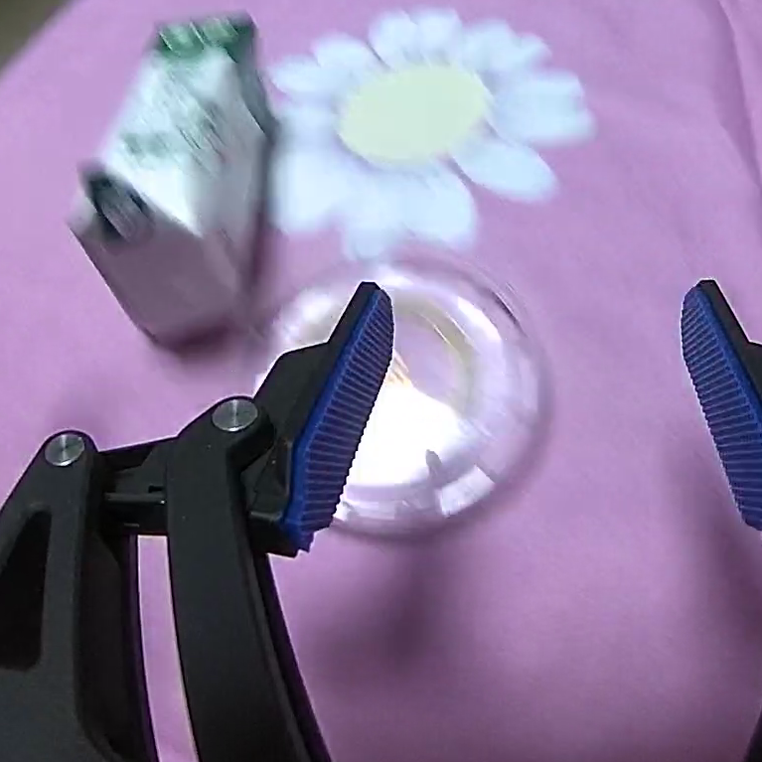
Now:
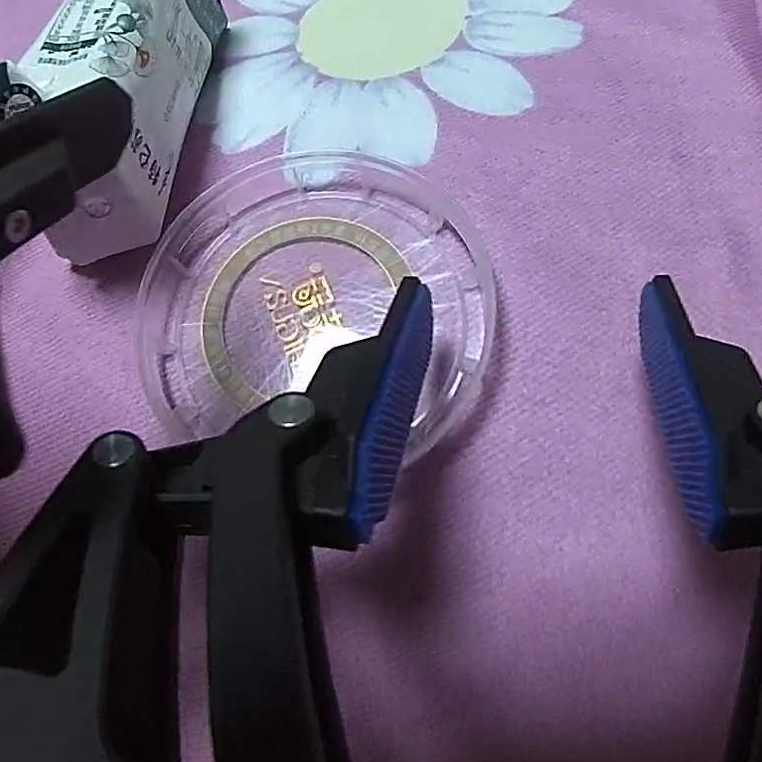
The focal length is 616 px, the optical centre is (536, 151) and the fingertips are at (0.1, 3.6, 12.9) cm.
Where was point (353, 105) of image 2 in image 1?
[398, 190]
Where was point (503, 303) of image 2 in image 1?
[546, 359]
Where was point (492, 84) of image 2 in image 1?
[518, 169]
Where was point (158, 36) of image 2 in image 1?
[229, 135]
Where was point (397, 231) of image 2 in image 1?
[449, 301]
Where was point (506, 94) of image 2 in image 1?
[531, 178]
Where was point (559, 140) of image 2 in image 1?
[580, 218]
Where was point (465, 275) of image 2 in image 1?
[512, 338]
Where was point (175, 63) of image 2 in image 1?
[242, 157]
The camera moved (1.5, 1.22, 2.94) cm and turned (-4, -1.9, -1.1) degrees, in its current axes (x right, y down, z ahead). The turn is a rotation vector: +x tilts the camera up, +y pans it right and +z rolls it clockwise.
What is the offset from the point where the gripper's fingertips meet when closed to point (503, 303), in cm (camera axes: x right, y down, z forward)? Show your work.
Same point in image 1: (546, 359)
Lens distortion: small
Corrected for the turn = (546, 359) rotated by (4, 1.9, 1.1) degrees = (563, 313)
Shift in x = 563 - 503 = 60 px
Pixels from centre = 563 - 536 = 27 px
Depth = (focal length · move right - pixels from centre · move ahead) / shift = (616 · 1.5 - 27 · 2.94) / 60 = (924 - 79.38) / 60 = 844.62 / 60 = 14.1 cm
Right of the camera = (x - centre x) · depth / focal length = (503 - 536) · 14.1 / 616 = -0.8 cm
Down from the camera = (y - centre y) · depth / focal length = (303 - 151) · 14.1 / 616 = 3.5 cm
Offset = (right, down, depth) - fingertips = (-0.8, 3.5, 14.1) - (0.1, 3.6, 12.9) = (-0.9, -0.1, 1.2) cm
Between the fingers? maybe
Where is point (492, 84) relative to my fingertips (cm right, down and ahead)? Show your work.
Same point in image 1: (518, 169)
Lens distortion: small
Corrected for the turn = (518, 169) rotated by (4, 1.9, 1.1) degrees = (539, 126)
Shift in x = 539 - 492 = 47 px
Pixels from centre = 539 - 536 = 3 px
Depth = (focal length · move right - pixels from centre · move ahead) / shift = (616 · 1.5 - 3 · 2.94) / 47 = (924 - 8.82) / 47 = 915.18 / 47 = 19.5 cm
Right of the camera = (x - centre x) · depth / focal length = (492 - 536) · 19.5 / 616 = -1.4 cm
Down from the camera = (y - centre y) · depth / focal length = (84 - 151) · 19.5 / 616 = -2.1 cm
Offset = (right, down, depth) - fingertips = (-1.4, -2.1, 19.5) - (0.1, 3.6, 12.9) = (-1.5, -5.7, 6.6) cm
Between the fingers? no
